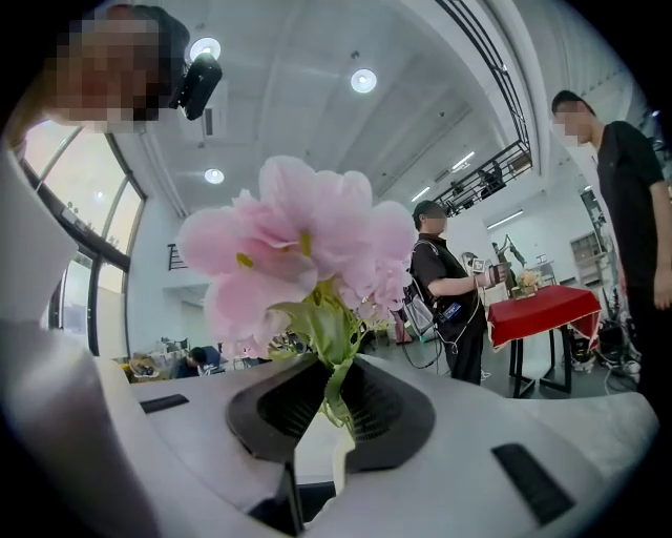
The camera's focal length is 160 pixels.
Out of the point at (465,247) and the point at (221,174), closest to the camera is the point at (465,247).
Of the point at (470,200) and the point at (421,355), the more remote from the camera is the point at (470,200).
As for the point at (221,360) and the point at (352,127), the farther away is the point at (352,127).
The straight-line distance between the point at (421,355) and the point at (221,174) is 20.2 ft.
The direct distance between the point at (352,127) and the point at (470,200) works out to 13.5 ft.
